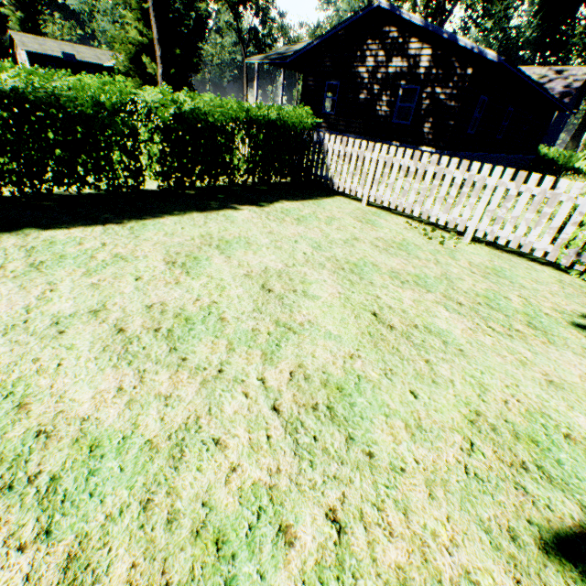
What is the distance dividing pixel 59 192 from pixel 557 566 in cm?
755

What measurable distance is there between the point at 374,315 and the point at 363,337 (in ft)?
1.44

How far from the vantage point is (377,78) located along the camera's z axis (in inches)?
600

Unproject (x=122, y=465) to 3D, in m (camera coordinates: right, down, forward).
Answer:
(-0.95, 0.96, 1.62)

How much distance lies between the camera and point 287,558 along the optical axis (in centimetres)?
138

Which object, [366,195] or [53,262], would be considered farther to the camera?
[366,195]

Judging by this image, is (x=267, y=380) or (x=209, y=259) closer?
(x=267, y=380)

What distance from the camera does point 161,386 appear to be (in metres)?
2.09

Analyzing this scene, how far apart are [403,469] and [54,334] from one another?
9.15 feet

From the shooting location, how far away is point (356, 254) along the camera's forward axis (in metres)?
4.62

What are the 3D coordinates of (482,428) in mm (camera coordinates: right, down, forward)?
(1379, 980, 2127)

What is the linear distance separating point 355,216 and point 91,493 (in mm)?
6121

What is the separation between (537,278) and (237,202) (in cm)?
556

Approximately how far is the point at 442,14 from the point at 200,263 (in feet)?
126

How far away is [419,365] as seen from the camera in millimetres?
2607

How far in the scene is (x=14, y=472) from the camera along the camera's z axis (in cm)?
153

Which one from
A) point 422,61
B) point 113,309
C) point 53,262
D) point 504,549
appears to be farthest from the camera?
point 422,61

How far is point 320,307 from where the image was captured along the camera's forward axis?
3211 millimetres

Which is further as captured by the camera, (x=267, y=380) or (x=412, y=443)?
(x=267, y=380)

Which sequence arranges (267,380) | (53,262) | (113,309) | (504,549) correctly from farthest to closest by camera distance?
(53,262) → (113,309) → (267,380) → (504,549)

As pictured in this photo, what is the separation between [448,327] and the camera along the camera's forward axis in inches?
125

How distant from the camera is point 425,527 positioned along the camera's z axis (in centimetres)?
155

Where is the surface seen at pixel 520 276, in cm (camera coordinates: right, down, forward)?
(363, -27, 468)
